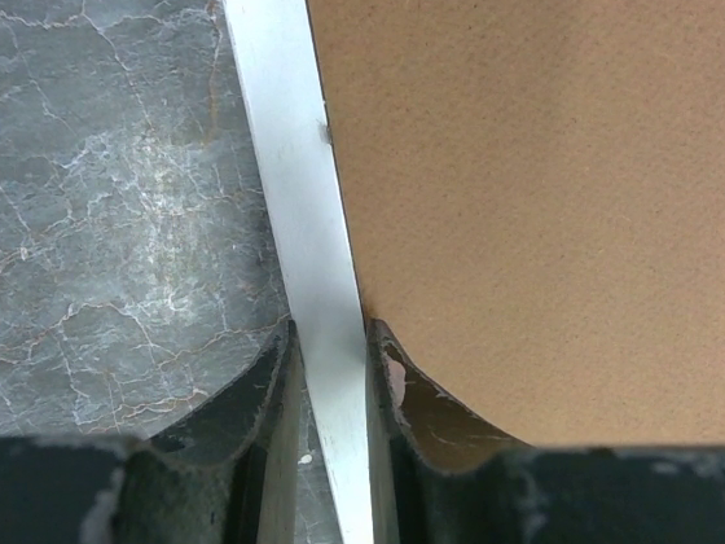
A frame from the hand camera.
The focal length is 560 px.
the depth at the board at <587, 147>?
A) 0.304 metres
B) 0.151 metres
B
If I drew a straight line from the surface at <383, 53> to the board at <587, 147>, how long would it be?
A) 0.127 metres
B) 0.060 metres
B
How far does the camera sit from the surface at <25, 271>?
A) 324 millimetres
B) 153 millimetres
B
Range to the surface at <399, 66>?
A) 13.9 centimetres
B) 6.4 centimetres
A
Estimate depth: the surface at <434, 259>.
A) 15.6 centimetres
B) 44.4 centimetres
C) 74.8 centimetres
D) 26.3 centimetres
A
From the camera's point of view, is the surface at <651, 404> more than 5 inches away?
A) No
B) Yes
B
